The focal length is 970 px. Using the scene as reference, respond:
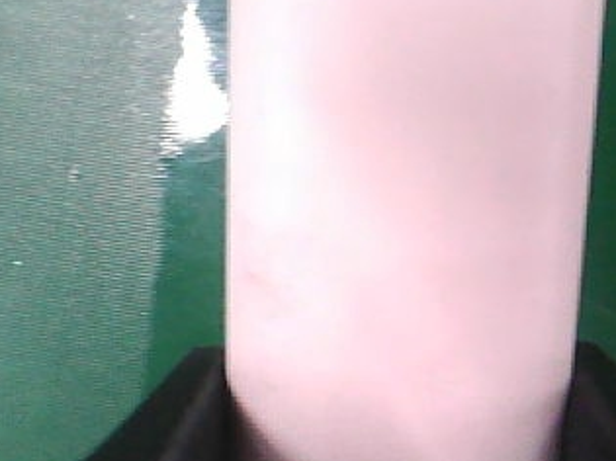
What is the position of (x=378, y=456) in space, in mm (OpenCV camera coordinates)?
(7, 22, 97)

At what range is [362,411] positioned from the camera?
0.326 feet

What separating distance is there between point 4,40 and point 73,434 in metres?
0.112

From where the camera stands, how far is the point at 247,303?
110 mm

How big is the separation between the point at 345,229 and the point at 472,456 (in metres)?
0.026

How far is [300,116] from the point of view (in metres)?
0.101

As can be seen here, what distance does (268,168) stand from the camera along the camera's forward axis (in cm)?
10.5

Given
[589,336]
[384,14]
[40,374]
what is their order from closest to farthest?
[384,14], [589,336], [40,374]

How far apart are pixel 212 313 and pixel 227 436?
0.518 feet

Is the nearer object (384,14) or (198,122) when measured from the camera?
(384,14)

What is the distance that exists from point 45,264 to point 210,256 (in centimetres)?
4.6

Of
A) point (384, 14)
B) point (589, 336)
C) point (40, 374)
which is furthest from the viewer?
point (40, 374)

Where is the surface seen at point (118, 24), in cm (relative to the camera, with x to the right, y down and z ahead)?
(-5.1, -5.6, 26.4)

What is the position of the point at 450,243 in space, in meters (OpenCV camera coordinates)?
(0.015, 0.001, 0.100)

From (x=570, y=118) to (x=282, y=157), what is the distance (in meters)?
0.031

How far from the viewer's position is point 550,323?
0.351 feet

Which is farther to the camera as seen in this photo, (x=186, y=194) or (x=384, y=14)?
(x=186, y=194)

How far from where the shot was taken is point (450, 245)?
10.0 cm

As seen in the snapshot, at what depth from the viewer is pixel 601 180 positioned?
0.821 ft

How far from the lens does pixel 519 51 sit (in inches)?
3.83

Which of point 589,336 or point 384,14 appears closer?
point 384,14

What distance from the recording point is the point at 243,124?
0.107 metres
